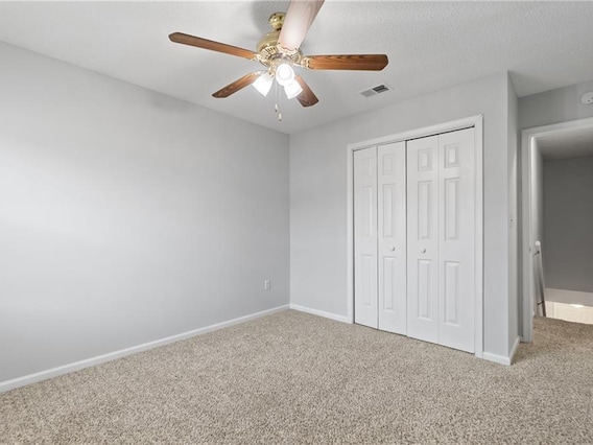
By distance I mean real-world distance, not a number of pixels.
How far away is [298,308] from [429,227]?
207 centimetres

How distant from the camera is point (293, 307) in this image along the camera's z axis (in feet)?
14.0

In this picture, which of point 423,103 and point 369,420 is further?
point 423,103

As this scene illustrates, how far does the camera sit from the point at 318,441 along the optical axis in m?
1.67

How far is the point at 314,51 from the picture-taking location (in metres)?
2.28

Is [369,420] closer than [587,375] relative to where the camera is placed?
Yes

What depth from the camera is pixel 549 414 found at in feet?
6.43

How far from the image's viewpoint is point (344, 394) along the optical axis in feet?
7.01

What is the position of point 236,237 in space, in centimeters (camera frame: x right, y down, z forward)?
(-74, 19, 368)

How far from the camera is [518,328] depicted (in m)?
3.16

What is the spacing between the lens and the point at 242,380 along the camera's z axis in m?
2.30

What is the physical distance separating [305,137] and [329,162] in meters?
0.57

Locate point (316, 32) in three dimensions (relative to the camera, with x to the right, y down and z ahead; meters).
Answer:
(0.13, -1.28, 2.06)

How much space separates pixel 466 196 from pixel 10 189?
12.2 ft

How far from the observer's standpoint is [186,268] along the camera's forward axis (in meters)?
3.17

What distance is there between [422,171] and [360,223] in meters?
0.88

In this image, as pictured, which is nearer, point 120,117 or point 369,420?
point 369,420

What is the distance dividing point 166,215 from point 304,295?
212 cm

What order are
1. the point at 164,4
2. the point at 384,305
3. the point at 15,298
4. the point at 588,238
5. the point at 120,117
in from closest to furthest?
1. the point at 164,4
2. the point at 15,298
3. the point at 120,117
4. the point at 384,305
5. the point at 588,238

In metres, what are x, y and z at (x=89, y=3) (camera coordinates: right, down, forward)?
(-1.25, -1.32, 1.77)

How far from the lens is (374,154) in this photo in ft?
11.5

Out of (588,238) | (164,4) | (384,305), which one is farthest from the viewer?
(588,238)

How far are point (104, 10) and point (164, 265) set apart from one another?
2.10 meters
